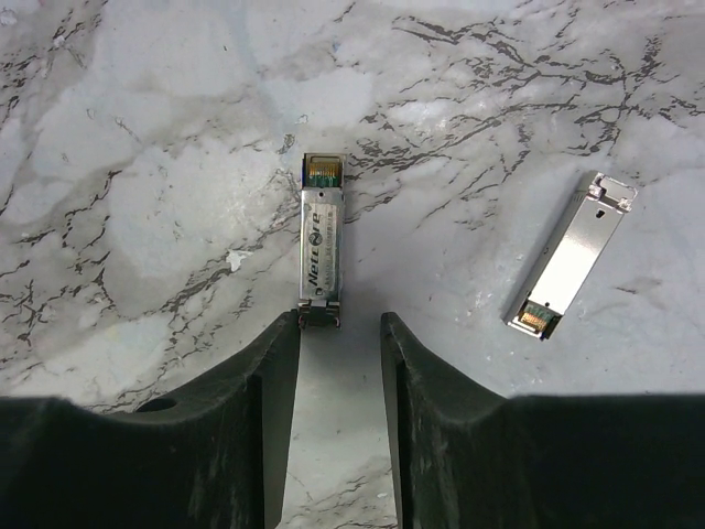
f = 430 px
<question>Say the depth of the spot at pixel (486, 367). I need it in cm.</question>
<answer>approximately 15.3 cm</answer>
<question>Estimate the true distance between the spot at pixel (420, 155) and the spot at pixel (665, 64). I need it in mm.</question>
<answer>approximately 77 mm</answer>
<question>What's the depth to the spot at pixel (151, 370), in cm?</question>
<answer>approximately 16.5 cm</answer>
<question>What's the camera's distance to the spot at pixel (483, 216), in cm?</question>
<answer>approximately 14.2 cm</answer>
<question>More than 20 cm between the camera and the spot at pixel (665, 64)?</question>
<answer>no</answer>
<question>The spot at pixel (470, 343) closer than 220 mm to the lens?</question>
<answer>yes</answer>
